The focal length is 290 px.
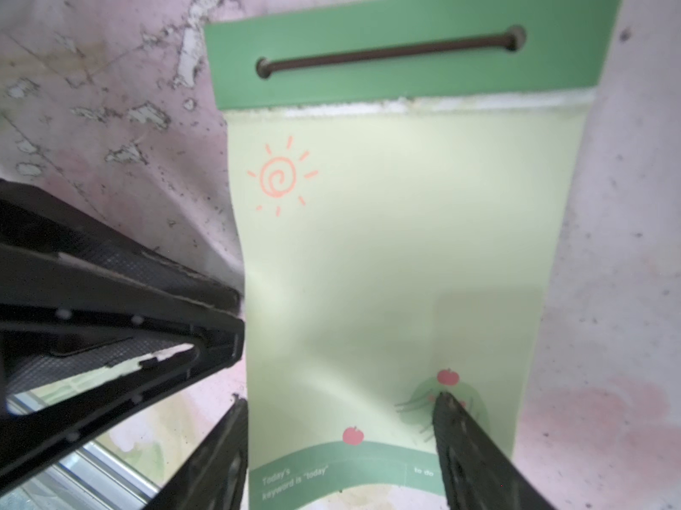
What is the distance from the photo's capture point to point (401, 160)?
7.6cm

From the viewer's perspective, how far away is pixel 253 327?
0.335ft

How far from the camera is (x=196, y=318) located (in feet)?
0.29

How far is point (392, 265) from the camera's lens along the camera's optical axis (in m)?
0.09

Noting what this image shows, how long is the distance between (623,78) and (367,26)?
65 millimetres

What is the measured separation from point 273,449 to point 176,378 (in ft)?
0.14

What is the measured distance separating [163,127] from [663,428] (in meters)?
0.20

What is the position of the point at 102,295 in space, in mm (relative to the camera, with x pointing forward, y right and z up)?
(72, -60, -9)

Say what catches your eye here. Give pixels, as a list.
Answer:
- dark green band (403, 53)

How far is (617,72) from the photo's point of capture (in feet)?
0.23

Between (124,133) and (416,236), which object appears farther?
(124,133)

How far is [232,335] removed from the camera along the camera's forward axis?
0.10m

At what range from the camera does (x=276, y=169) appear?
83mm

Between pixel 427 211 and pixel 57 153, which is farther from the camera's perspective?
pixel 57 153

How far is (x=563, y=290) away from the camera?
0.291 ft

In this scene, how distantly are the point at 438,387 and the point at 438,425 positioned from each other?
1.1 cm

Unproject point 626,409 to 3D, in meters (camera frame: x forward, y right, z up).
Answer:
(0.095, 0.093, -0.047)

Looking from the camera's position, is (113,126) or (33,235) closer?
(33,235)
